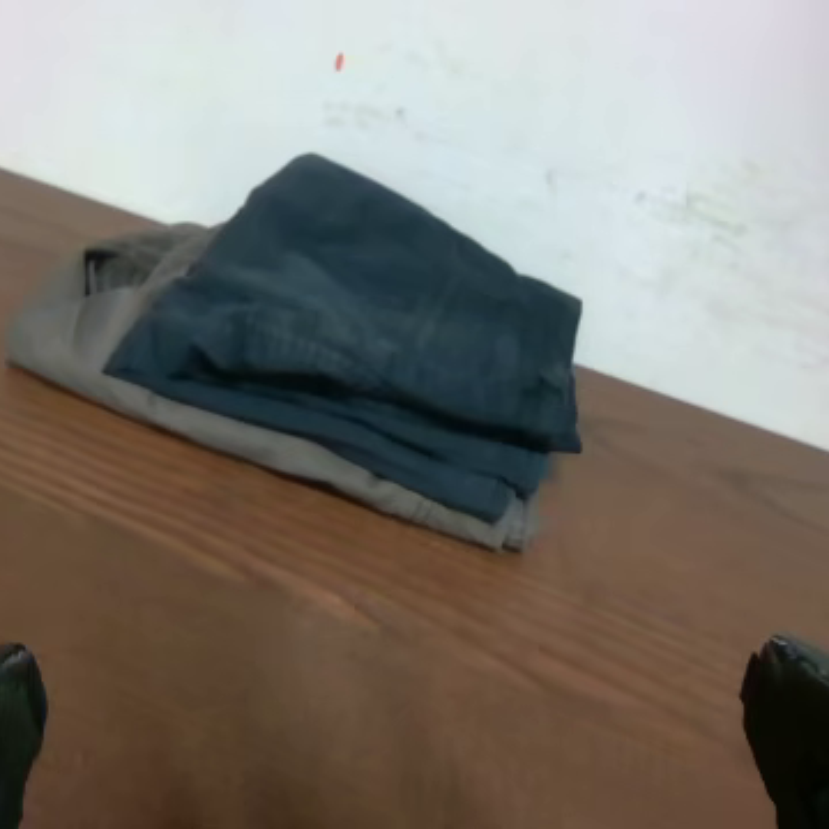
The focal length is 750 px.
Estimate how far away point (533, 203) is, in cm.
55.4
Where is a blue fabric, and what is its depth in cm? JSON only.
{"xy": [353, 332], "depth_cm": 39.3}
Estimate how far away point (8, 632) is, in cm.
27.7
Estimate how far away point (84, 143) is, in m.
0.608
